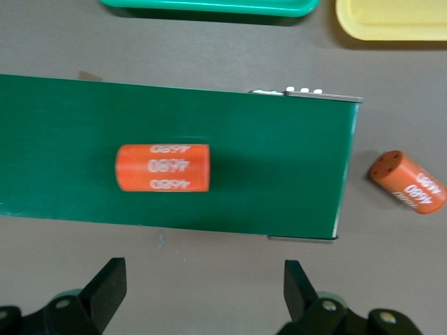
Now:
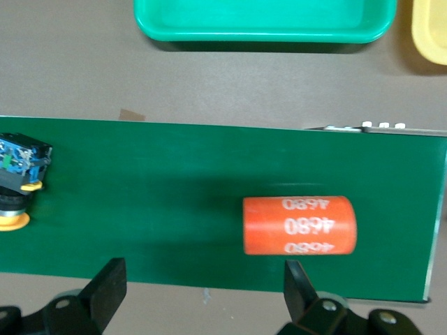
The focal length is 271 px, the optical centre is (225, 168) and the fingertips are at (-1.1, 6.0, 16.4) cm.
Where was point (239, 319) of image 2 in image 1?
[192, 262]
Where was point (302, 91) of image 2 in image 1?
[244, 59]
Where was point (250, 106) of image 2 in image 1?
[198, 72]
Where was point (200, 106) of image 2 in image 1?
[152, 70]
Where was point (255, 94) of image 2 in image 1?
[202, 61]
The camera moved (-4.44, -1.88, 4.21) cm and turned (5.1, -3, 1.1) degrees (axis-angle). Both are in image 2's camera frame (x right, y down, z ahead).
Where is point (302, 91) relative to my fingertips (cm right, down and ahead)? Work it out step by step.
Match in image 1: (244, 59)
Lens distortion: small
With the camera's turn undone = (244, 59) rotated by (-5.1, 3, -1.1) degrees = (256, 85)
Disparity in x = 256 - 302 = -46 px
Pixels from centre = 256 - 225 = 31 px
Depth = (focal length * move right - pixels from centre * move ahead) / disparity = (271 * (-4.44) - 31 * 4.21) / (-46) = (-1203.24 - 130.51) / (-46) = -1333.75 / (-46) = 29.0 cm
Right of the camera = (x - centre x) * depth / focal length = (302 - 225) * 29.0 / 271 = 8.2 cm
Down from the camera = (y - centre y) * depth / focal length = (91 - 168) * 29.0 / 271 = -8.2 cm
From the fingertips = (right, down, depth) - fingertips = (8.2, -8.2, 29.0) - (-1.1, 6.0, 16.4) = (9.3, -14.2, 12.6) cm
If I closed now, would that point be between the fingertips? no
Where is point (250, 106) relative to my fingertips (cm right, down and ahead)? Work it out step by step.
Match in image 1: (198, 72)
Lens distortion: small
With the camera's turn undone = (198, 72) rotated by (-5.1, 3, -1.1) degrees = (211, 99)
Disparity in x = 211 - 250 = -39 px
Pixels from centre = 211 - 225 = -14 px
Depth = (focal length * move right - pixels from centre * move ahead) / disparity = (271 * (-4.44) - (-14) * 4.21) / (-39) = (-1203.24 - (-58.94)) / (-39) = -1144.3 / (-39) = 29.3 cm
Right of the camera = (x - centre x) * depth / focal length = (250 - 225) * 29.3 / 271 = 2.7 cm
Down from the camera = (y - centre y) * depth / focal length = (106 - 168) * 29.3 / 271 = -6.7 cm
From the fingertips = (right, down, depth) - fingertips = (2.7, -6.7, 29.3) - (-1.1, 6.0, 16.4) = (3.8, -12.7, 12.9) cm
If I closed now, would that point be between the fingertips? no
